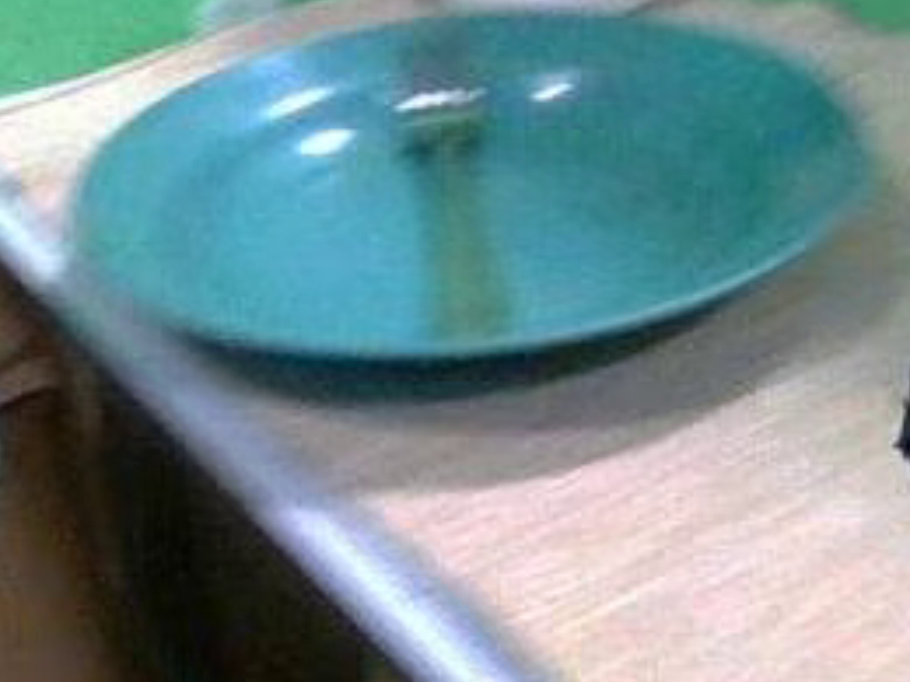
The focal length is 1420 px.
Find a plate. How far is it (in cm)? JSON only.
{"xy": [631, 166], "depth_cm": 40.5}
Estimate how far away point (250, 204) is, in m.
0.42
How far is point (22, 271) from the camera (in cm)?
41.8
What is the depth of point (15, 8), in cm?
56.1
